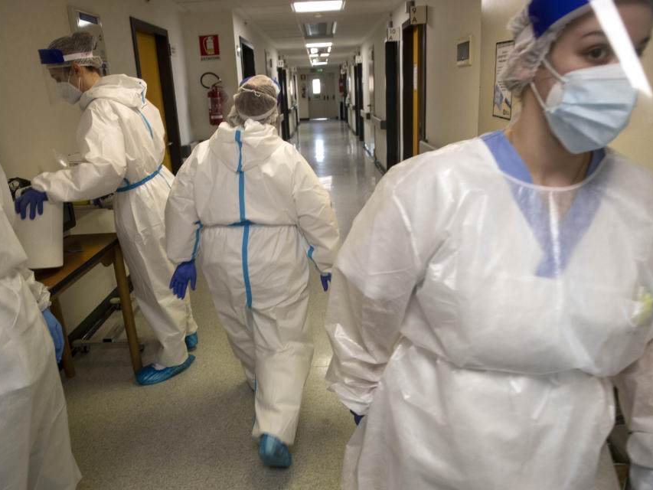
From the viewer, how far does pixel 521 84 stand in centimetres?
89

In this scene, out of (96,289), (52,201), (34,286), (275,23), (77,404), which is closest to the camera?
(34,286)

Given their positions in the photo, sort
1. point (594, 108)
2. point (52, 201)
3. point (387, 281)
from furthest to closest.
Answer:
point (52, 201) → point (387, 281) → point (594, 108)

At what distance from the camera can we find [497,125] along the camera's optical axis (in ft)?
7.26

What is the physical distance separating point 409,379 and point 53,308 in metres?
2.07

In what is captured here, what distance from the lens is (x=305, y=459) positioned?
191 centimetres

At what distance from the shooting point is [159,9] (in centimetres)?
459

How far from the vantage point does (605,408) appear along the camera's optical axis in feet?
3.02

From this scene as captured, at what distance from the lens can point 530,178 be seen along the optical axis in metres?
0.88

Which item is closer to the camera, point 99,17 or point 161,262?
point 161,262

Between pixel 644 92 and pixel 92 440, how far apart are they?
2.24m

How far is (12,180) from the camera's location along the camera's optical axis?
2.00 m

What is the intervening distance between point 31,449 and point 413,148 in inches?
218

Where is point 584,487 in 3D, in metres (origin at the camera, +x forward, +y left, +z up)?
(0.94, -0.50, -0.47)

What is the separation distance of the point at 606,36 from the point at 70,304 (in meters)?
2.81

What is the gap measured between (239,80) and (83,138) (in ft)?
14.0

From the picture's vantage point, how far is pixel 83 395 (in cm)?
235

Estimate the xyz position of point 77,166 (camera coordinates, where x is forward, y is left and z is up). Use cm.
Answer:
(202, 106, 33)

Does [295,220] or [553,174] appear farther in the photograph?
[295,220]

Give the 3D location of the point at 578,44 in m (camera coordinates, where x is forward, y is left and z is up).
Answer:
(0.80, -0.41, 0.33)

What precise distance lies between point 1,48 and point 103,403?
69.3 inches

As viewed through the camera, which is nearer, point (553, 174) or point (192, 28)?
point (553, 174)

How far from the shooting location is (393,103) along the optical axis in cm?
682
